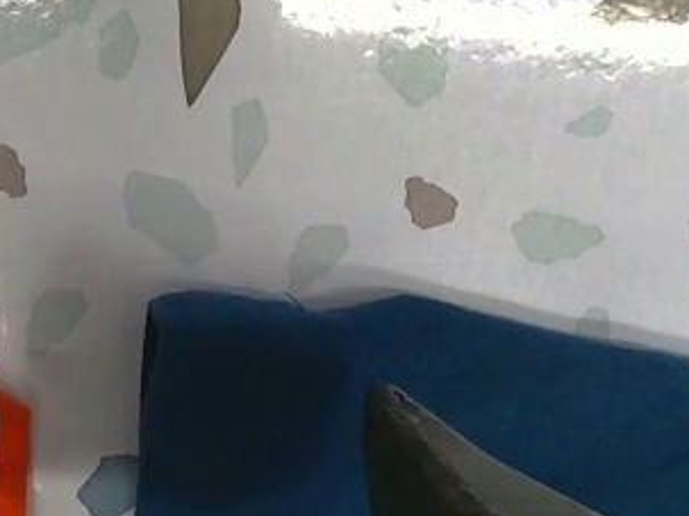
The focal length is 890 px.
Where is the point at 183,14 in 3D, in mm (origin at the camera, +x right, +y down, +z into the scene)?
(-28, -43, 153)

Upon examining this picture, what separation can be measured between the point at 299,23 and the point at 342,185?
30 millimetres

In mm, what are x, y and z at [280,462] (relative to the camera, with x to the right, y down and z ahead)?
(-13, 40, 173)

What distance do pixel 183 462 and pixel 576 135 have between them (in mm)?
96

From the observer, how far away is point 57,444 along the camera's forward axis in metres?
0.167

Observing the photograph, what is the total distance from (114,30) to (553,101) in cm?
8.0

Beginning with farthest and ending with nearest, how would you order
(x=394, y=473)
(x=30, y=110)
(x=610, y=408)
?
(x=610, y=408) → (x=30, y=110) → (x=394, y=473)

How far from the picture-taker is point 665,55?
6.60 inches

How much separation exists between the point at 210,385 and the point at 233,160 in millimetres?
43

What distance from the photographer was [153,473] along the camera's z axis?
0.555 feet

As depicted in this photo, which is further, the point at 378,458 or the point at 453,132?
the point at 453,132

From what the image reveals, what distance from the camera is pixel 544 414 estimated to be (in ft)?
0.582

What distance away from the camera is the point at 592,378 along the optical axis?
176 millimetres

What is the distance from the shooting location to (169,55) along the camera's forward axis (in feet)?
0.504

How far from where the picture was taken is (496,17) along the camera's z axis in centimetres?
16.1

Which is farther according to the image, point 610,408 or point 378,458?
point 610,408

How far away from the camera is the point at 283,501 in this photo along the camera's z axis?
0.174m

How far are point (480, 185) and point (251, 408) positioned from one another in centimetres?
6.0

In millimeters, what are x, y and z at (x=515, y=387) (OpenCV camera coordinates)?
(32, 25, 175)

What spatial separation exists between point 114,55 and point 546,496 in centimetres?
10.2

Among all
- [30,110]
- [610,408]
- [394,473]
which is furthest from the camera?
[610,408]

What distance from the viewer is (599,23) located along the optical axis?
0.164m
